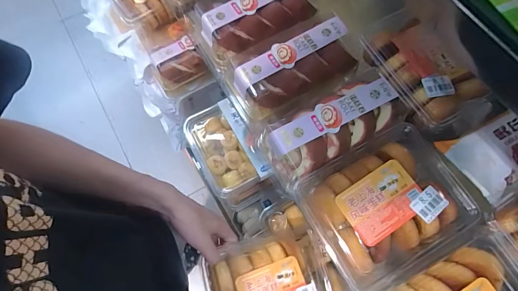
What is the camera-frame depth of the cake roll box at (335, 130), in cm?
44.2
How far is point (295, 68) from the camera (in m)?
0.452
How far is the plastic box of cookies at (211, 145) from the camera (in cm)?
56.6
